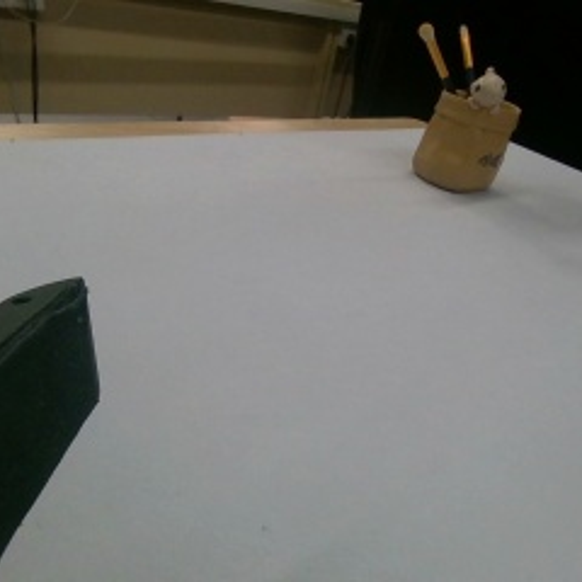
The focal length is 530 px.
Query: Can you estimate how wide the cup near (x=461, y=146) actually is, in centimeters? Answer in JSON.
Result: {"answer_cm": 7.2}
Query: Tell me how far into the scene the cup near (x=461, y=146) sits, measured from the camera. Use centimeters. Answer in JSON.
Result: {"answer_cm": 45.7}
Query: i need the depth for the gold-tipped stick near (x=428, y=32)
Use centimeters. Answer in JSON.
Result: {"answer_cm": 46.4}
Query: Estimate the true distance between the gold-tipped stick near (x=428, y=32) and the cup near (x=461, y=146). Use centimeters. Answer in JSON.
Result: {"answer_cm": 10.7}
